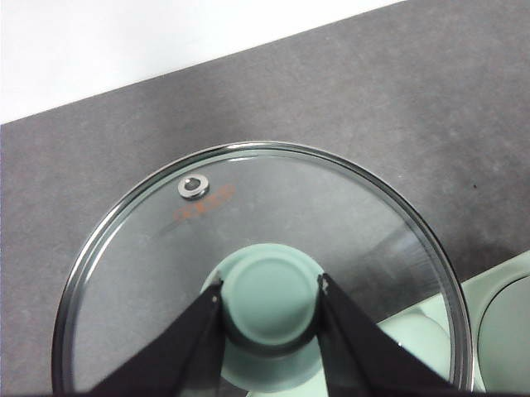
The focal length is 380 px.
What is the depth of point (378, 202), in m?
0.171
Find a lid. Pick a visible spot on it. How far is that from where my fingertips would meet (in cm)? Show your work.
Where the fingertips would meet: pixel (274, 289), depth ≈ 12.3 cm
Lid: pixel (144, 258), depth ≈ 16.9 cm
Ahead = object depth - fingertip depth = 16.9 - 12.3 = 4.6 cm
Right of the fingertips ≈ -5.8 cm
Down from the fingertips ≈ -0.3 cm
Total distance = √(ahead² + right² + down²) = √(4.6² + (-5.8)² + (-0.3)²) = 7.4 cm
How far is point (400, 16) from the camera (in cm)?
53.7
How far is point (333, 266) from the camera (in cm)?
36.2
